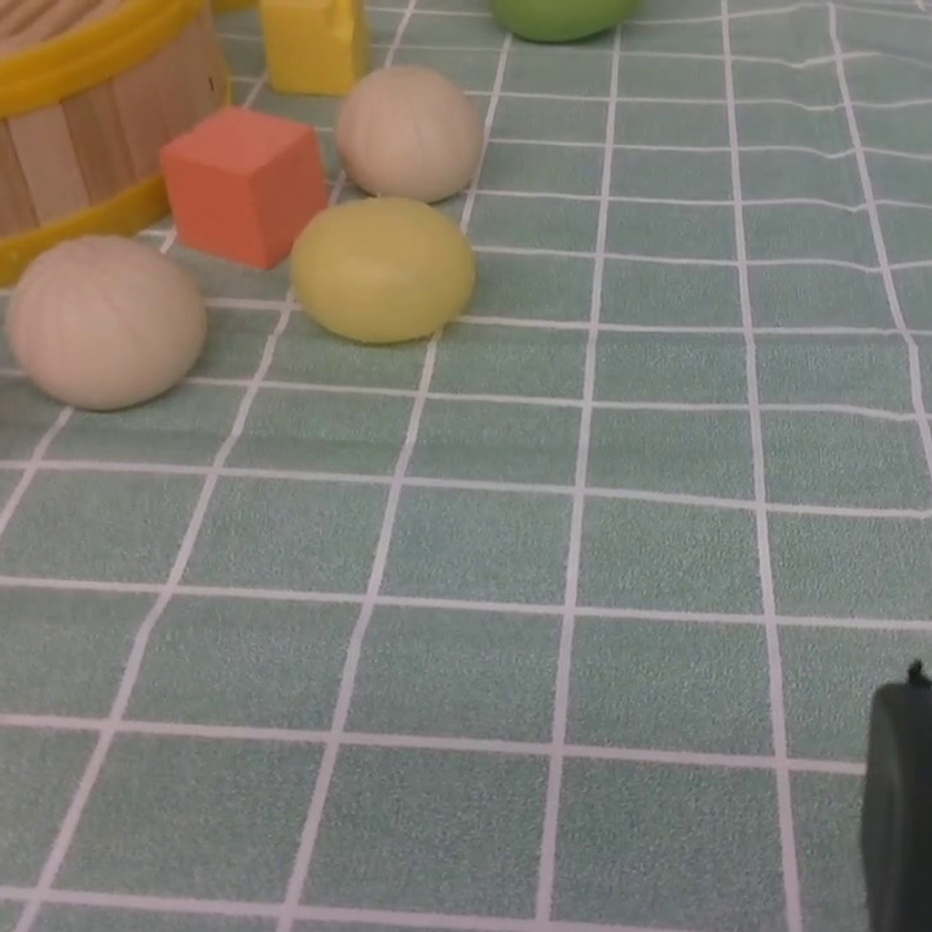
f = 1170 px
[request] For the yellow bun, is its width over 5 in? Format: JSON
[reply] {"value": false}
